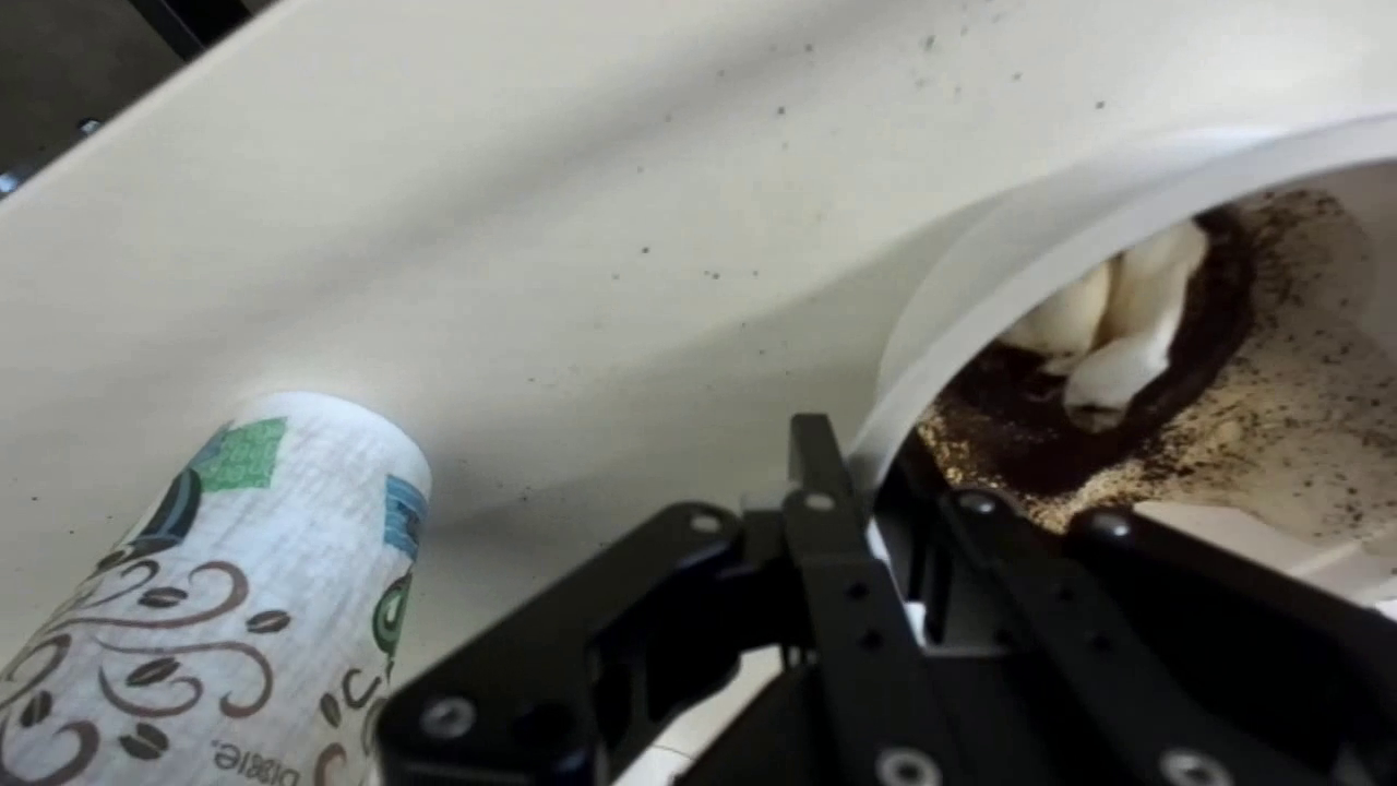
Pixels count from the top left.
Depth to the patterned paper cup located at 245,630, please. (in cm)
17cm

